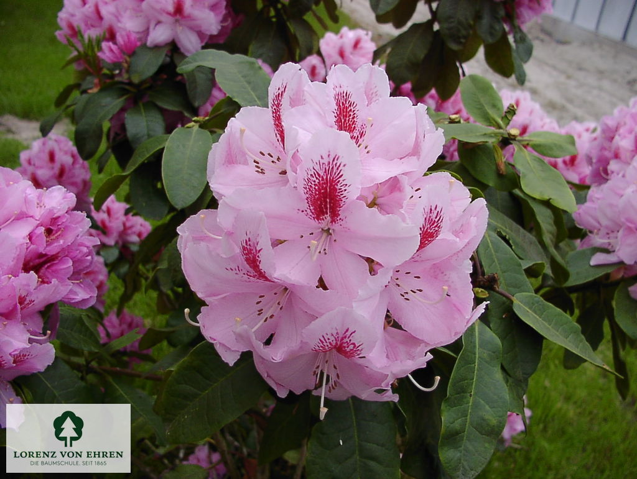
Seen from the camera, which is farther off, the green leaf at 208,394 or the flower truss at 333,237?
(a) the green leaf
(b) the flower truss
a
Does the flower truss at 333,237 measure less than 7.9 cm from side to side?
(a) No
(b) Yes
a
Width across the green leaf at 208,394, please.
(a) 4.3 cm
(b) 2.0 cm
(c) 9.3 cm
a
